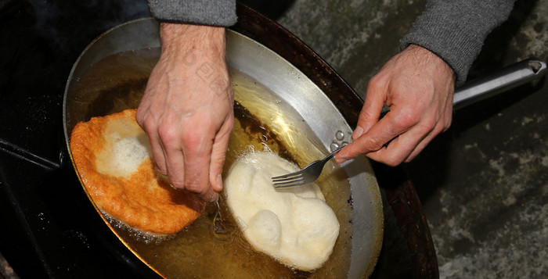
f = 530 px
The vector from the metal fork at pixel [303, 173] to the golden fried dough at pixel [128, 175] has a length of 19.1 cm.
The metal fork lies at roughly 59.4 cm from the camera.
